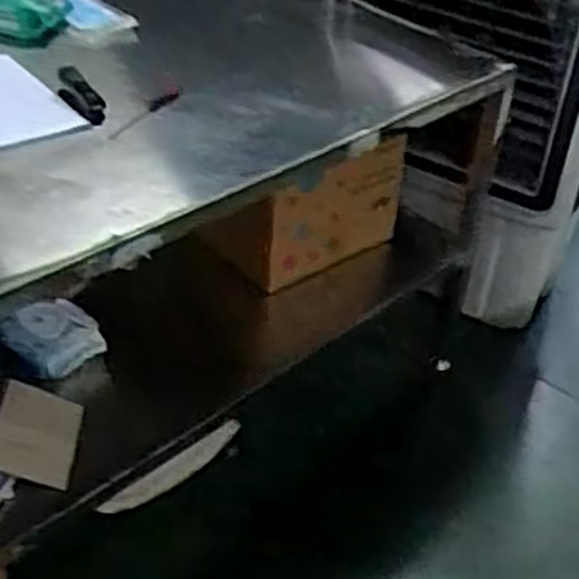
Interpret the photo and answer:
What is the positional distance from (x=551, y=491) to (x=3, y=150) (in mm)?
1348

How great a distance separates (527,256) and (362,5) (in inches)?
27.33

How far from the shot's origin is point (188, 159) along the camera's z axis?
1.32m

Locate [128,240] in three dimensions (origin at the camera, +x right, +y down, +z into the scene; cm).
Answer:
(-20.3, -6.2, 114.0)

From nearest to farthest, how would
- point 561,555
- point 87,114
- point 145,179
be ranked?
point 145,179
point 87,114
point 561,555

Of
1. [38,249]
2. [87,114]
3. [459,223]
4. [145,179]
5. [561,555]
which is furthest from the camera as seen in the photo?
[459,223]

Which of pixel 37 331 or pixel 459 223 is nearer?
pixel 37 331

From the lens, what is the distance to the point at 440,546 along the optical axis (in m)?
1.81

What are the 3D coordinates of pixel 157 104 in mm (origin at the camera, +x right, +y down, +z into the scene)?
(-206, -292, 1411)

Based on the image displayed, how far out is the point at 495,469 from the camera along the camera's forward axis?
76.81 inches

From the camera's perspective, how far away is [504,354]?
6.962 ft

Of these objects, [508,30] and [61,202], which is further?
[508,30]

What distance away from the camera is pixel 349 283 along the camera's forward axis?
82.63 inches

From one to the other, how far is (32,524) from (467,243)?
1172 millimetres

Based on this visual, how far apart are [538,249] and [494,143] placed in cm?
29.9

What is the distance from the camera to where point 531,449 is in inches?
78.29

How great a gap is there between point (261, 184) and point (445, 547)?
3.120 feet

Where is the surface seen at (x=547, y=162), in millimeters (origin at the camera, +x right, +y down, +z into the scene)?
(575, -282, 1940)

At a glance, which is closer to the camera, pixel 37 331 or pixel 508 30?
pixel 37 331

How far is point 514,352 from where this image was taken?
6.994 feet

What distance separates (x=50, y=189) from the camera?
47.44 inches

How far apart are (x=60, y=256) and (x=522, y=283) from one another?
1.31m

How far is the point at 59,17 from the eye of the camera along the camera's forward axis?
155.1cm
